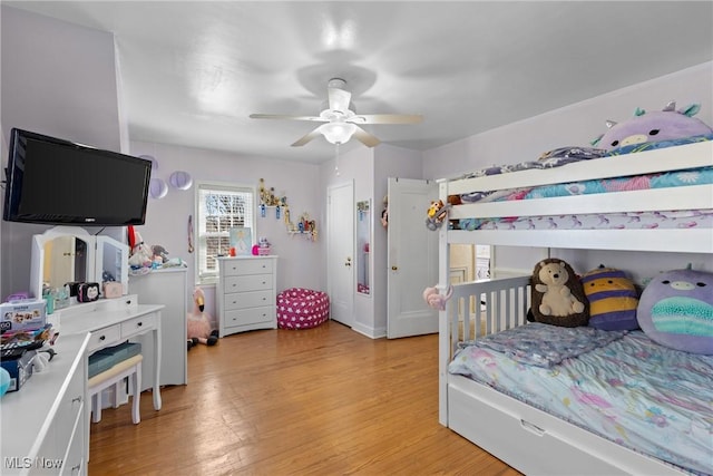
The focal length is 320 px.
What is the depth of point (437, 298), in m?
2.229
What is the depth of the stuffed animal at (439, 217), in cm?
221.1
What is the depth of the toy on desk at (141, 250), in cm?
277.0
